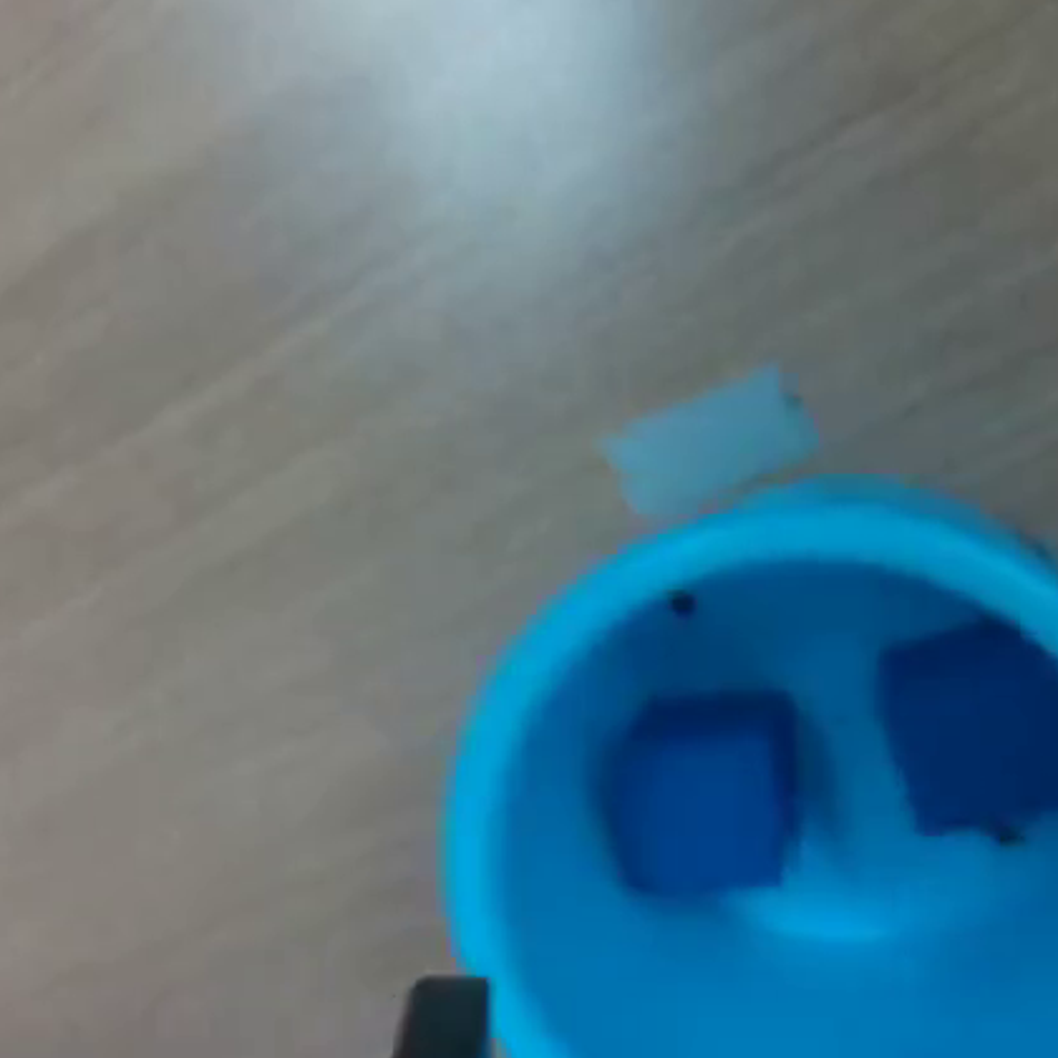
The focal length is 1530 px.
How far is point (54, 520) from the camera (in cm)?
29.3
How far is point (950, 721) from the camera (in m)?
0.24
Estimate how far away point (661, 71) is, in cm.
25.5
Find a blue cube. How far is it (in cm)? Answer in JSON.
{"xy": [704, 769], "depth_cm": 24.6}
